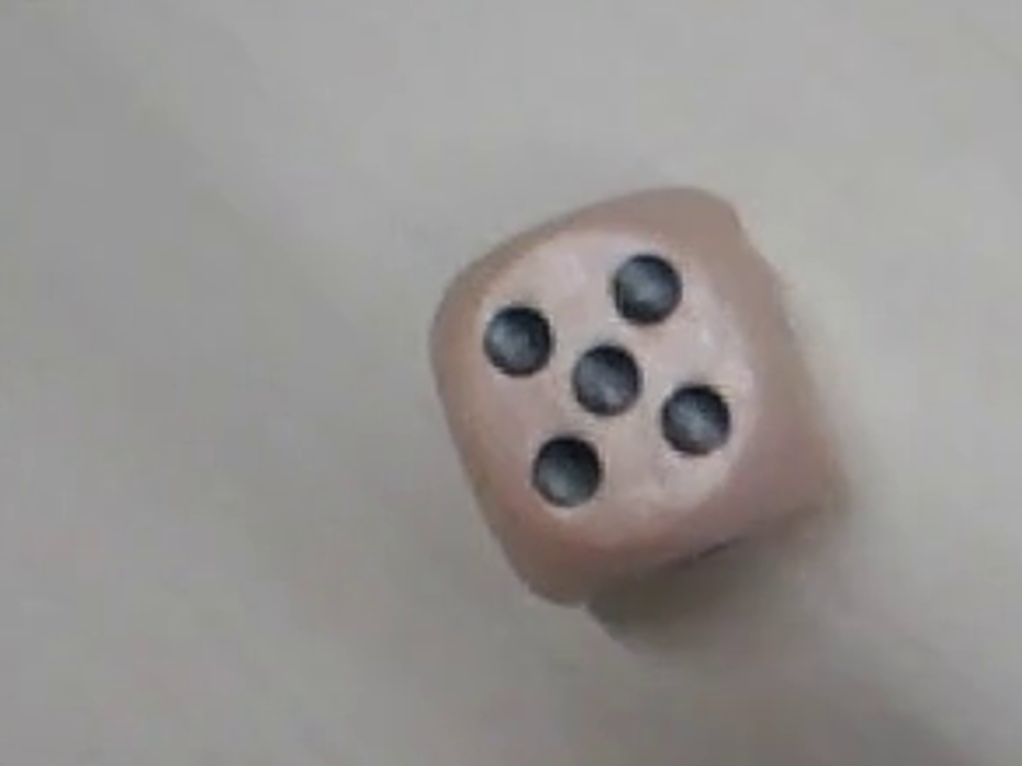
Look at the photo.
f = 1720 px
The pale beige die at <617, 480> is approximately 1 in in width.
